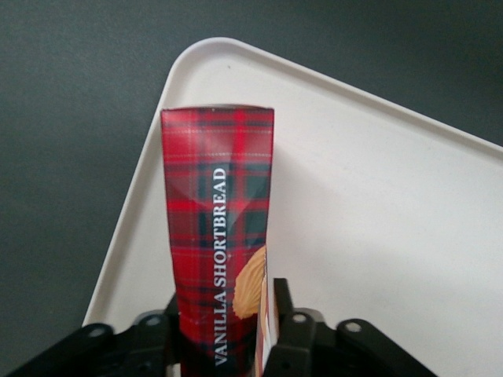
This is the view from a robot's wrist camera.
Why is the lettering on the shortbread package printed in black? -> The lettering on the package is white, not black.
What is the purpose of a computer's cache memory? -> Cache memory stores frequently used data so that the processor can access it more quickly.
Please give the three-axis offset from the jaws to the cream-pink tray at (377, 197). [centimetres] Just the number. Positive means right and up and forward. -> 9.9, 4.0, 5.6
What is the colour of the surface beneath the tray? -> Dark grey
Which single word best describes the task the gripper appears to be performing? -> Grasping
